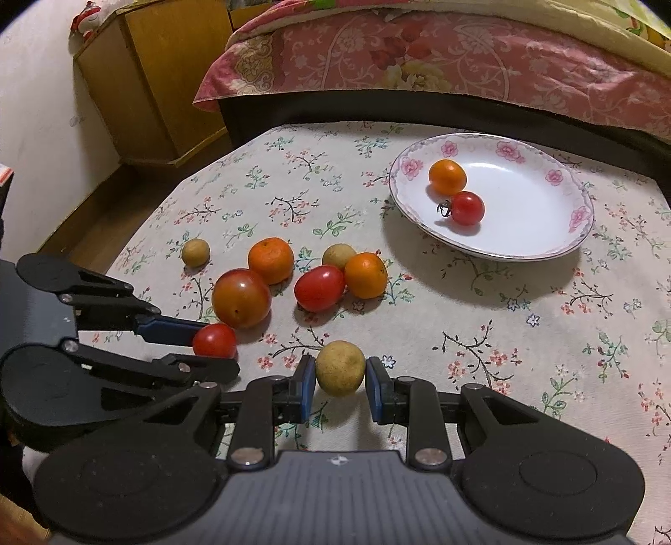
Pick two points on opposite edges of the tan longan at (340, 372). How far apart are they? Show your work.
Actual size ≈ 2.6 cm
Edges: (340, 340), (340, 396)
Size in pixels = 396 - 340 = 56 px
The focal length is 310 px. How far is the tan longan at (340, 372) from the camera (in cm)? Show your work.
Depth = focal length * actual size / size in pixels = 310 * 2.6 / 56 = 14.4 cm
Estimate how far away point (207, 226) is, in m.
0.30
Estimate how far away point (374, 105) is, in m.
0.37
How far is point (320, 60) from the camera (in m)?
0.35
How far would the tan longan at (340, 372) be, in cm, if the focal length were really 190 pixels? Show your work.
Depth = focal length * actual size / size in pixels = 190 * 2.6 / 56 = 8.8 cm
